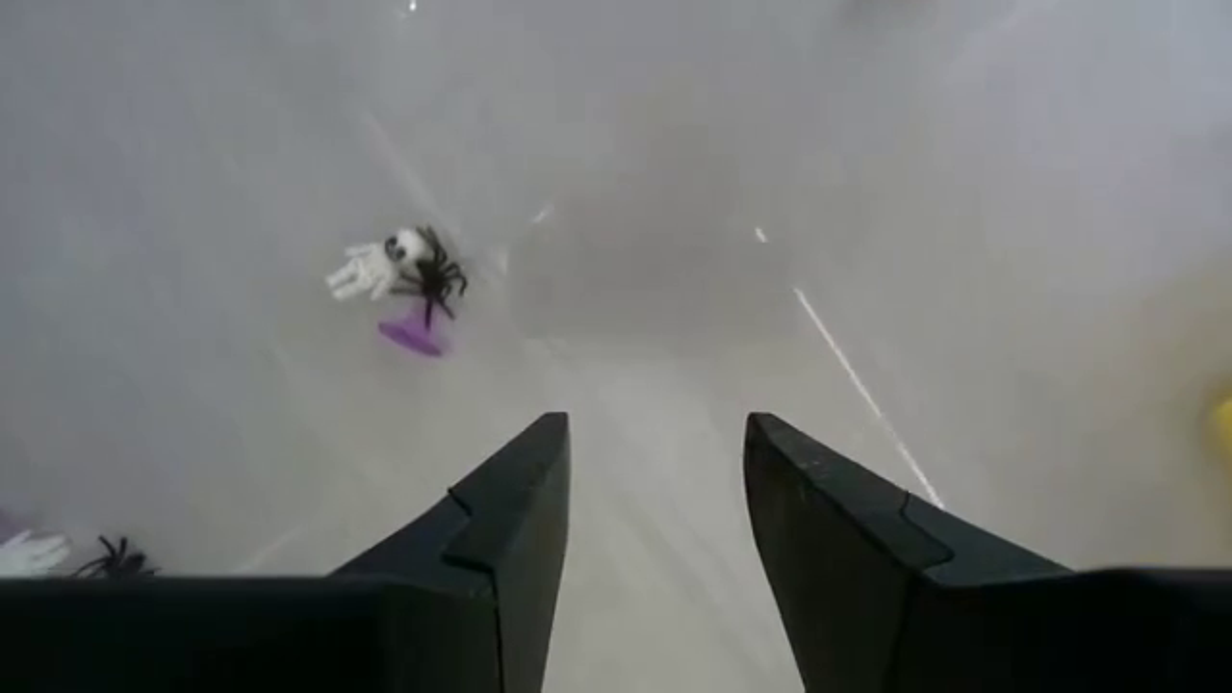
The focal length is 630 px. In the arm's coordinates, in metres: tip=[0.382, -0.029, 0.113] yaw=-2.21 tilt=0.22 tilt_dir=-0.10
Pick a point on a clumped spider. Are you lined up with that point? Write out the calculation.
Clumped spider: pixel (428, 266)
Where the gripper would land: (679, 342)
Gap right in the picture ≈ -0.087 m
Gap up in the picture ≈ 0.026 m
Picture right, in the arm's axes = (cos(yaw), sin(yaw)) = (cos(-2.21), sin(-2.21)) = (-0.597, -0.803)
Picture up, in the arm's axes = (-sin(yaw), cos(yaw)) = (0.803, -0.597)
Move = gap right × picture right + gap up × picture up = -0.087 × (-0.597, -0.803) + 0.026 × (0.803, -0.597) = (0.073, 0.054) m
New position = tip + move = (0.382, -0.029) + (0.073, 0.054) = (0.455, 0.025) m
Length of the move = √(0.073² + 0.054²) = 0.091 m
Lined up (within 0.02 m)? 0.091 ≥ 0.02, so no
